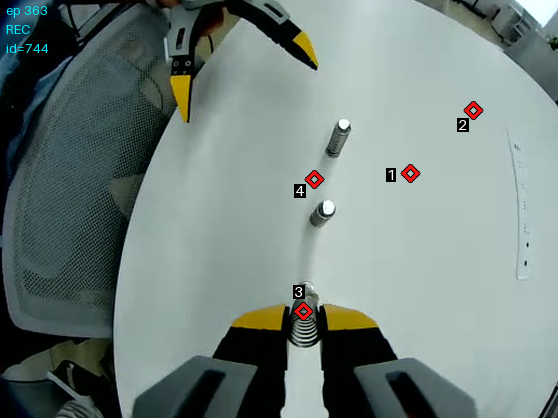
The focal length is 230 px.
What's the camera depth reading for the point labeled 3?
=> approximately 10.2 cm
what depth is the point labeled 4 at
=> approximately 24.8 cm
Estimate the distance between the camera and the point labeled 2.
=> approximately 26.8 cm
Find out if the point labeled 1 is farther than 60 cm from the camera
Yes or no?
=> no
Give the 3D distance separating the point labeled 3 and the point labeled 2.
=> approximately 43.6 cm
